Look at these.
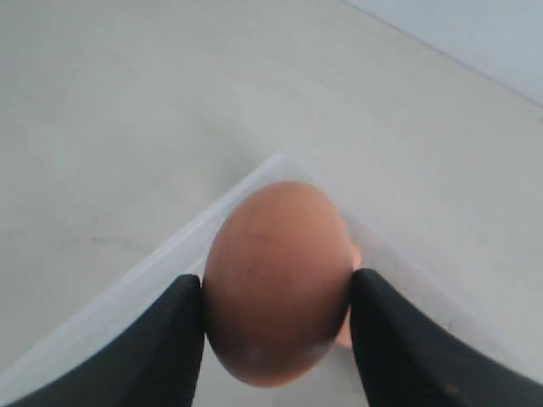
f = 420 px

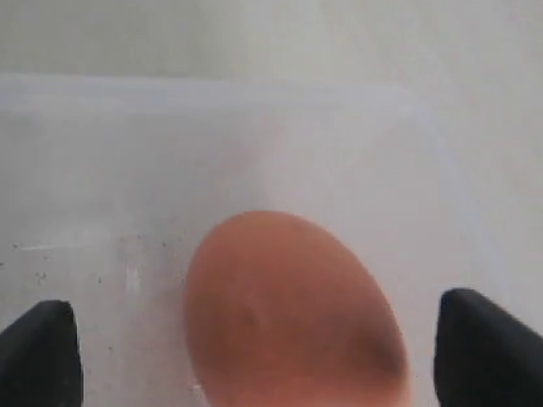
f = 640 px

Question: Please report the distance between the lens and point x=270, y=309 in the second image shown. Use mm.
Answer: Its depth is about 122 millimetres.

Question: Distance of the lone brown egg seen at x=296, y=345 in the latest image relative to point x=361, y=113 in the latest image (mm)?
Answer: About 122 millimetres, straight-line.

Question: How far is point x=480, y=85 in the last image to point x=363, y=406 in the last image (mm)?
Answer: It comes to 179 millimetres.

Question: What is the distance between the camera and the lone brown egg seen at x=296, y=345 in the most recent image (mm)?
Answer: That's 120 millimetres.

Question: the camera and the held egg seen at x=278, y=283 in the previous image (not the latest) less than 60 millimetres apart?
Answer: Nope.

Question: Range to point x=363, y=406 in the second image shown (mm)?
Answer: Somewhere near 121 millimetres.

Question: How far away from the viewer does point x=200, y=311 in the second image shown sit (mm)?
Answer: 125 millimetres or so.

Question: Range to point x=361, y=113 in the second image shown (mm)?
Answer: Its depth is about 224 millimetres.

